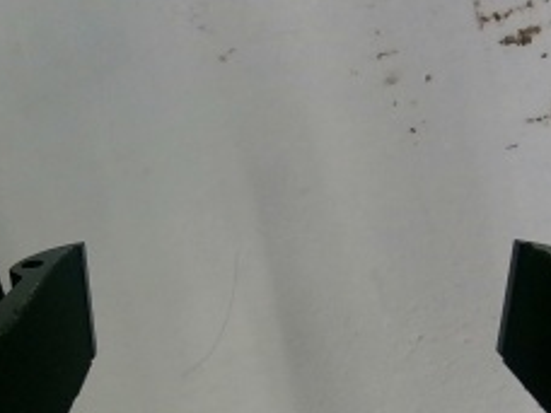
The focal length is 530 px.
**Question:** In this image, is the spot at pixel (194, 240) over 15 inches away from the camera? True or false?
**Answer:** false

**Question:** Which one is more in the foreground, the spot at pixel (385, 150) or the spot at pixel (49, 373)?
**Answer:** the spot at pixel (49, 373)

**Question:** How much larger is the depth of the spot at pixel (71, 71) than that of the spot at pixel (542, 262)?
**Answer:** 4.7 inches

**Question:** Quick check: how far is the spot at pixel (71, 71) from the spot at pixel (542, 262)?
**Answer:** 7.5 inches

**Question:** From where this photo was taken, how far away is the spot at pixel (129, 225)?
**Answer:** 8.6 inches

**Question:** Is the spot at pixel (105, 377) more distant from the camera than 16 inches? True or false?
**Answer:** false

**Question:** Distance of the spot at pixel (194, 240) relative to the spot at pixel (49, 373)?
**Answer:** 5.5 inches

